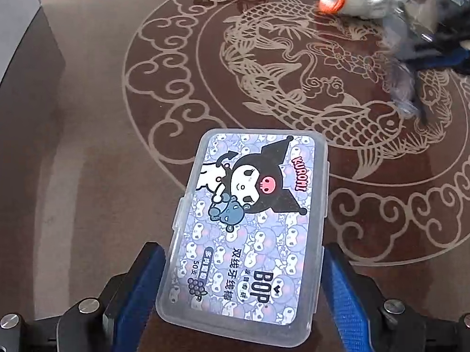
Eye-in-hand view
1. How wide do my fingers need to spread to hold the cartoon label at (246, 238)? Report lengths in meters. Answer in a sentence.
The cartoon label at (246, 238) is roughly 0.048m across.
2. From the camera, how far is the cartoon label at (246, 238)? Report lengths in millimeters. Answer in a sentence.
The cartoon label at (246, 238) appears at a camera distance of 108mm.
